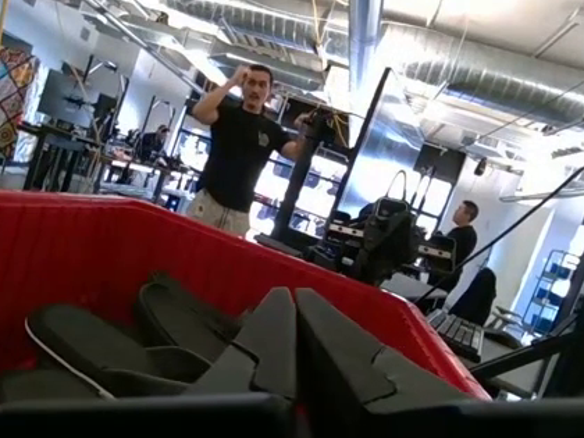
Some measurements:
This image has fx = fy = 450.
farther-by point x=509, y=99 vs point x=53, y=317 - 3.90 meters
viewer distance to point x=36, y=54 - 5.65 meters
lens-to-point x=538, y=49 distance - 4.06 meters
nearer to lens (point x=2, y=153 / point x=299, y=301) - Point x=299, y=301
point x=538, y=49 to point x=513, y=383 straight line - 3.96 meters
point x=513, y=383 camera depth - 0.95 meters
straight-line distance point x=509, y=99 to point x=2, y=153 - 5.96 meters
